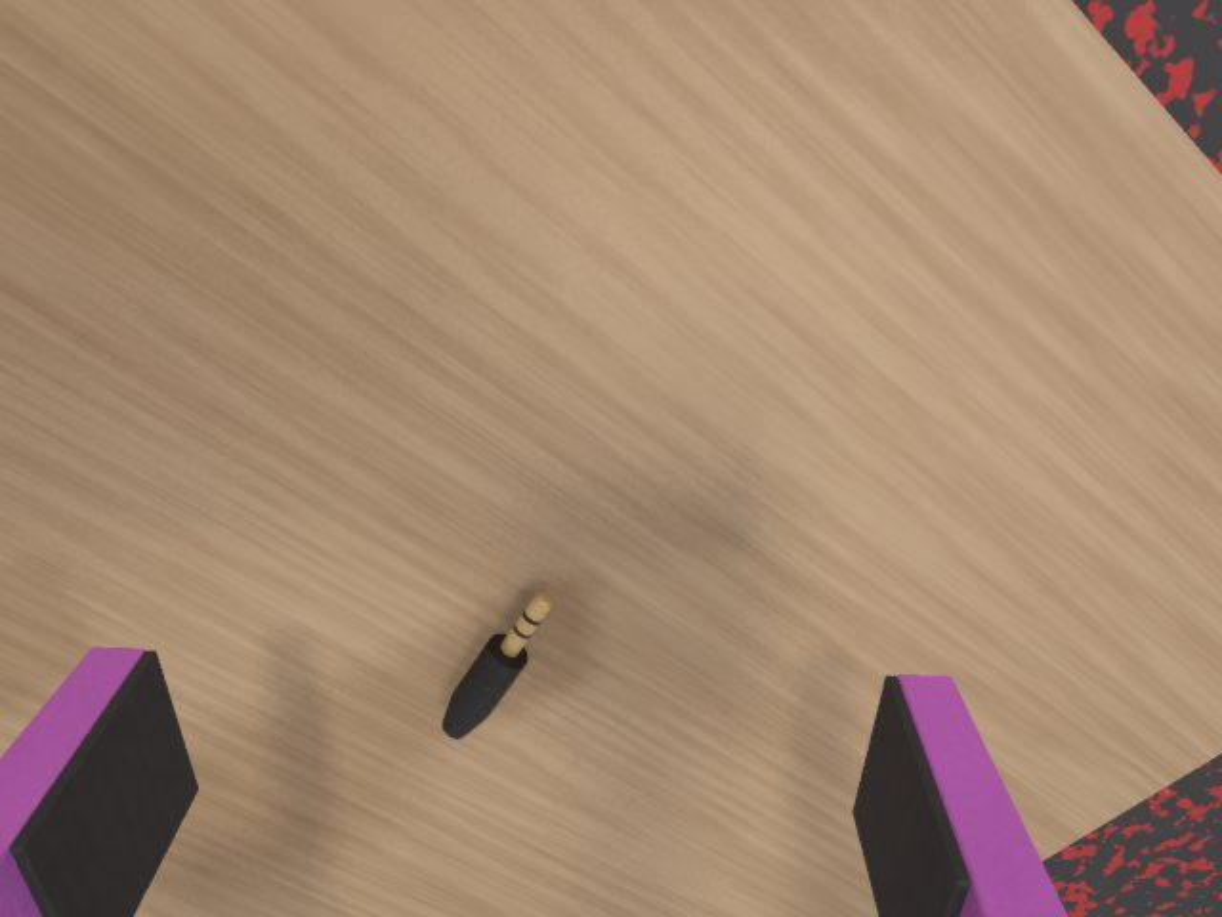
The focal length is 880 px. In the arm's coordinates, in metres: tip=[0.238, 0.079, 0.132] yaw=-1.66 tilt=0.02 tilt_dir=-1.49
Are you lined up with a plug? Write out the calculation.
Plug: pixel (493, 671)
Spot straight below the gripper: (547, 512)
Error right in the image ≈ -0.010 m
Error up in the image ≈ -0.028 m
Image right, in the arm's axes = (cos(yaw), sin(yaw)) = (cos(-1.66), sin(-1.66)) = (-0.089, -0.996)
Image up, in the arm's axes = (-sin(yaw), cos(yaw)) = (0.996, -0.089)
Move = error right · image right + error up · image up = -0.010 · (-0.089, -0.996) + (-0.028) · (0.996, -0.089) = (-0.027, 0.012) m
Goal = tip + move = (0.238, 0.079) + (-0.027, 0.012) = (0.211, 0.091) m
Length of the move = √((-0.027)² + 0.012²) = 0.030 m
Lined up (within 0.02 m)? 0.030 ≥ 0.02, so no
